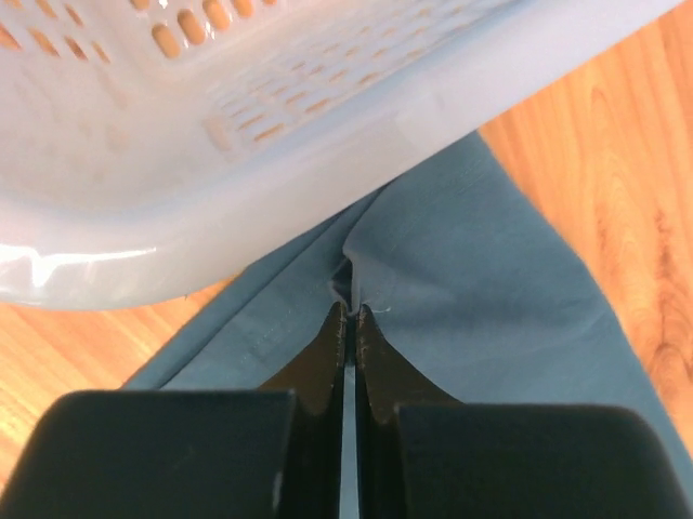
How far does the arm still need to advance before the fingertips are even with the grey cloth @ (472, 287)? approximately 4.0 cm
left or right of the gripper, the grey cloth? right
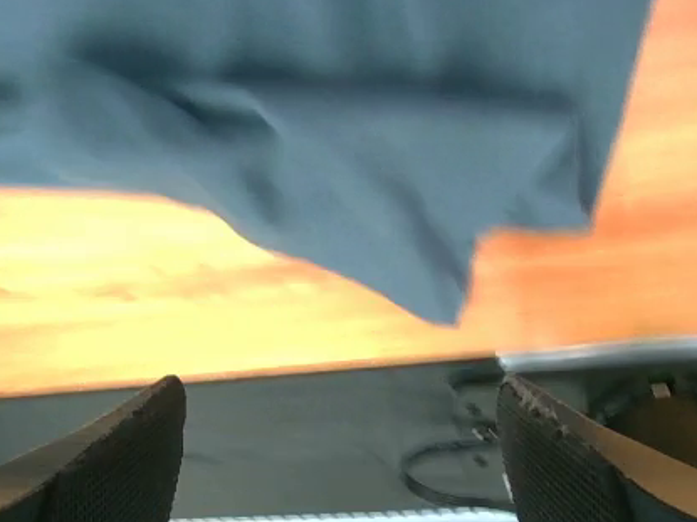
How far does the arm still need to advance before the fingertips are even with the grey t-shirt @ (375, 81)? approximately 15.2 cm
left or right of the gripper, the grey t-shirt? right
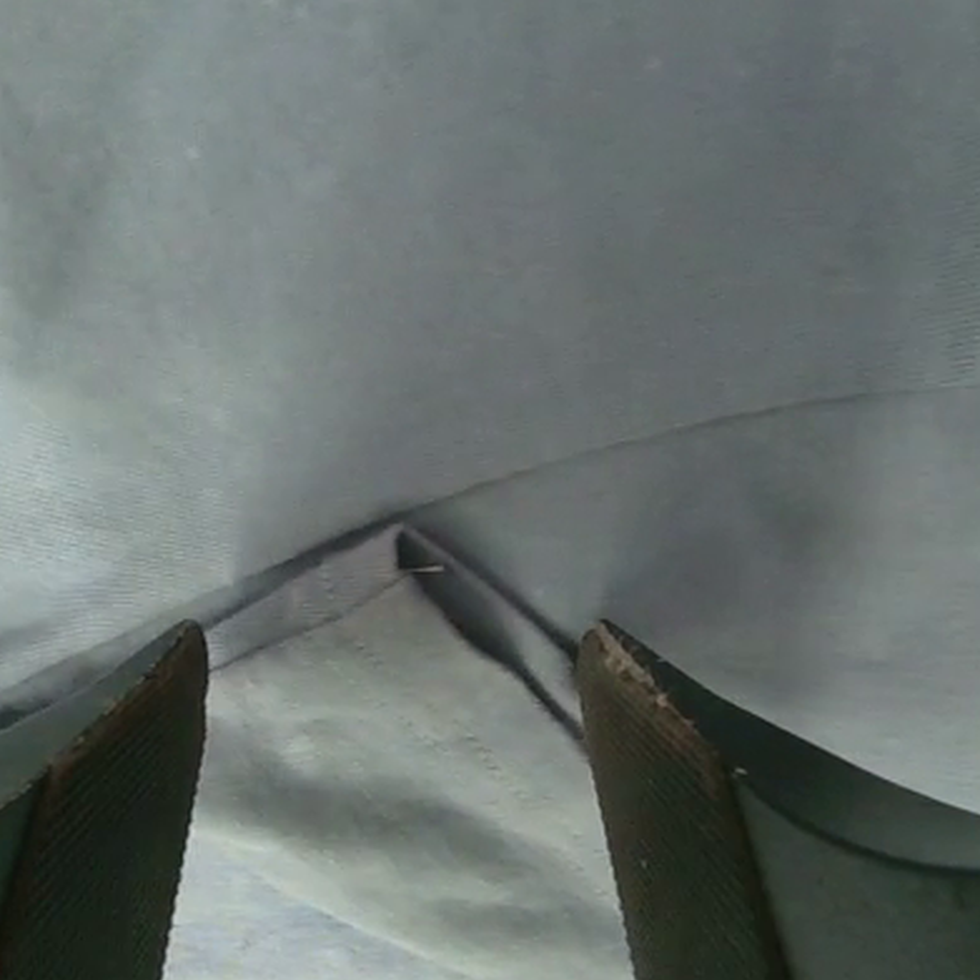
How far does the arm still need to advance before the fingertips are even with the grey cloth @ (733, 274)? approximately 2.3 cm
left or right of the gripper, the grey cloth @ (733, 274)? right
